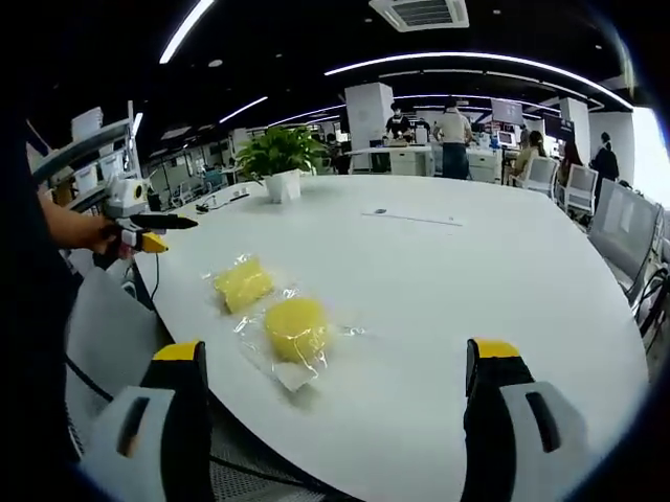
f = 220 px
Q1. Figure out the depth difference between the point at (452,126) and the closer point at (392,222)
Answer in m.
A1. 1.49 m

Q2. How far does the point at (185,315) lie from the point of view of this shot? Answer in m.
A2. 0.32 m

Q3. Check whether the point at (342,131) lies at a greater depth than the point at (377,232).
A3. Yes

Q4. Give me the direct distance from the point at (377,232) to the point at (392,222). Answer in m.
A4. 0.07 m

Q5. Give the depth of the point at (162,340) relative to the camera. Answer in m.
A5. 0.26 m

